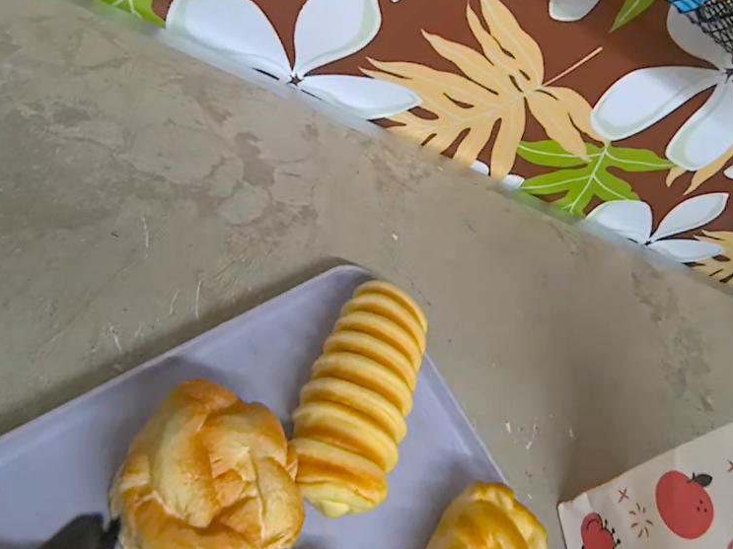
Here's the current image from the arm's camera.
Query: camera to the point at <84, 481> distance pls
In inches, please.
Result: 13.8in
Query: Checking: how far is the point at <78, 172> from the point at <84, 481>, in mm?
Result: 169mm
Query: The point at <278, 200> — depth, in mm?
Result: 498mm
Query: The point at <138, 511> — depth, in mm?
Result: 326mm
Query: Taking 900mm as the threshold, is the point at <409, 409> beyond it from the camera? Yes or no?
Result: No
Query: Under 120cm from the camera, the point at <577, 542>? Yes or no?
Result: Yes
